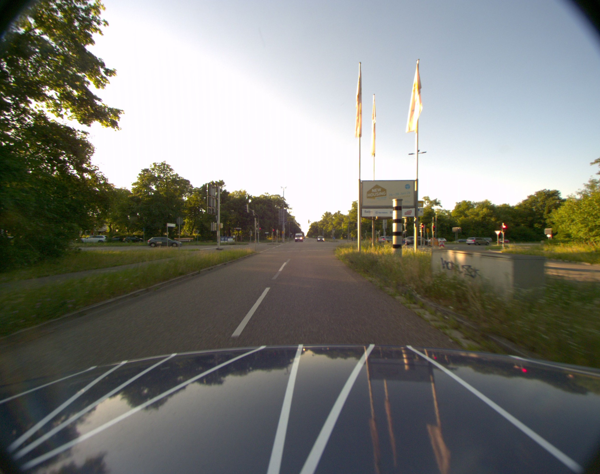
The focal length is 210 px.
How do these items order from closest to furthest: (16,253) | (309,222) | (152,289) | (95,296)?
(95,296) < (152,289) < (16,253) < (309,222)

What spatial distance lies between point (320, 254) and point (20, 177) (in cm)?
1570

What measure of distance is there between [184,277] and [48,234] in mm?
6671

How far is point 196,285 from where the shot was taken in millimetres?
7505

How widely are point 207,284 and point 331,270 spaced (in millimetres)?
5120

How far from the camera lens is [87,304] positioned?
471cm

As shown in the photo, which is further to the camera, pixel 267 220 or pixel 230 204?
pixel 267 220

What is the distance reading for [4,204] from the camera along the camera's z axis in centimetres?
682

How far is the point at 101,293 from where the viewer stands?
16.6 feet

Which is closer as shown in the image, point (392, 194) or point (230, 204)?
point (392, 194)

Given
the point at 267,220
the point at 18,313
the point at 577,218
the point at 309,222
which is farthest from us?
the point at 267,220

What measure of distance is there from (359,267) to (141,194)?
48143 millimetres

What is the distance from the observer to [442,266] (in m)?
5.19

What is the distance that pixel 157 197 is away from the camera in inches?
1666

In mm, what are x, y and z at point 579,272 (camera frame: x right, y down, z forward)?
(13904, 1624, 10509)

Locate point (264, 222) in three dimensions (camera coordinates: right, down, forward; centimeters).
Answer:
(-1242, -562, 7150)

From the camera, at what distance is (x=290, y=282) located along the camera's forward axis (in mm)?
7480

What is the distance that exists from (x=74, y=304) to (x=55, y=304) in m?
0.30

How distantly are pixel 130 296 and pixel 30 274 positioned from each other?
611 centimetres

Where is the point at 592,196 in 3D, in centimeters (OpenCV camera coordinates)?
(2966, -433, 2148)

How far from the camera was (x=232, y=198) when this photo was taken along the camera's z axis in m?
73.2

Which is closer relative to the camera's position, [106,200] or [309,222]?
[106,200]

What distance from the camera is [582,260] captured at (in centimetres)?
1431
